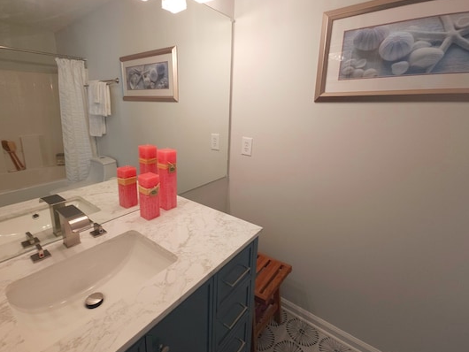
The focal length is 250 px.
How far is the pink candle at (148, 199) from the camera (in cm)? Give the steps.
Endpoints: (147, 172), (150, 220)
True span ≈ 20.3 cm
Span in pixels = √((150 − 147)² + (220 − 172)²) = 48 px
Distance from the camera = focal length × true span ÷ span in pixels = 250 × 20.3 ÷ 48 = 105.7 cm
